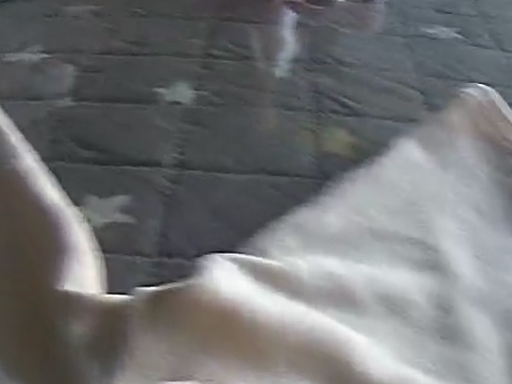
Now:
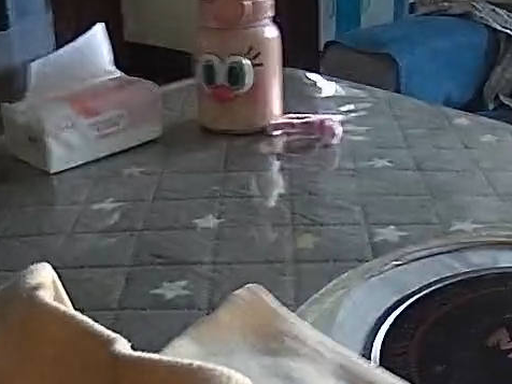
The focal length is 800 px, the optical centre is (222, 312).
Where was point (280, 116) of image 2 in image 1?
out of view
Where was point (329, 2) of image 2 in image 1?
out of view
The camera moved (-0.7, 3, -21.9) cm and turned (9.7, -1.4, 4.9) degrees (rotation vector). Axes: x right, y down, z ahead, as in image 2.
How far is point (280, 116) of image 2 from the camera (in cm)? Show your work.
Match in image 1: out of view, so can't triangulate
Depth ≈ 76.2 cm
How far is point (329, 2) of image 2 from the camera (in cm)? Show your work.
Match in image 1: out of view, so can't triangulate
Depth ≈ 342.0 cm
